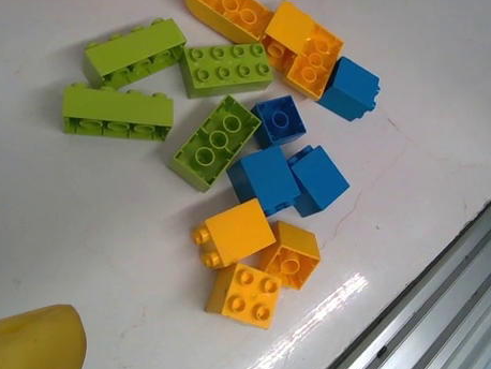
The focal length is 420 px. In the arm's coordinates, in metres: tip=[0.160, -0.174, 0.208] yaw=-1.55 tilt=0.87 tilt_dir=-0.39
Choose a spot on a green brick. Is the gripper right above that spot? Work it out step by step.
Green brick: pixel (234, 68)
Going straight down, the gripper lands at: (158, 318)
Offset right in the picture ≈ 0.036 m
Offset up in the picture ≈ 0.173 m
Picture right, in the arm's axes = (cos(yaw), sin(yaw)) = (cos(-1.55), sin(-1.55)) = (0.021, -1.000)
Picture up, in the arm's axes = (-sin(yaw), cos(yaw)) = (1.000, 0.021)
Move = offset right * picture right + offset up * picture up = 0.036 * (0.021, -1.000) + 0.173 * (1.000, 0.021) = (0.174, -0.032) m
Goal = tip + move = (0.160, -0.174) + (0.174, -0.032) = (0.334, -0.206) m
Distance to move = sqrt(0.174^2 + (-0.032)^2) = 0.177 m
Lined up (within 0.02 m)? 0.177 >= 0.02, so no
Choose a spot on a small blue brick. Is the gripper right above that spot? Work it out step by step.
Small blue brick: pixel (262, 177)
Going straight down, the gripper lands at: (158, 318)
Offset right in the picture ≈ 0.055 m
Offset up in the picture ≈ 0.089 m
Picture right, in the arm's axes = (cos(yaw), sin(yaw)) = (cos(-1.55), sin(-1.55)) = (0.021, -1.000)
Picture up, in the arm's axes = (-sin(yaw), cos(yaw)) = (1.000, 0.021)
Move = offset right * picture right + offset up * picture up = 0.055 * (0.021, -1.000) + 0.089 * (1.000, 0.021) = (0.090, -0.053) m
Goal = tip + move = (0.160, -0.174) + (0.090, -0.053) = (0.250, -0.227) m
Distance to move = sqrt(0.090^2 + (-0.053)^2) = 0.104 m
Lined up (within 0.02 m)? 0.104 >= 0.02, so no
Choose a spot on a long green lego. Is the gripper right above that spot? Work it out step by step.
Long green lego: pixel (228, 127)
Going straight down, the gripper lands at: (158, 318)
Offset right in the picture ≈ 0.037 m
Offset up in the picture ≈ 0.130 m
Picture right, in the arm's axes = (cos(yaw), sin(yaw)) = (cos(-1.55), sin(-1.55)) = (0.021, -1.000)
Picture up, in the arm's axes = (-sin(yaw), cos(yaw)) = (1.000, 0.021)
Move = offset right * picture right + offset up * picture up = 0.037 * (0.021, -1.000) + 0.130 * (1.000, 0.021) = (0.131, -0.034) m
Goal = tip + move = (0.160, -0.174) + (0.131, -0.034) = (0.291, -0.208) m
Distance to move = sqrt(0.131^2 + (-0.034)^2) = 0.135 m
Lined up (within 0.02 m)? 0.135 >= 0.02, so no
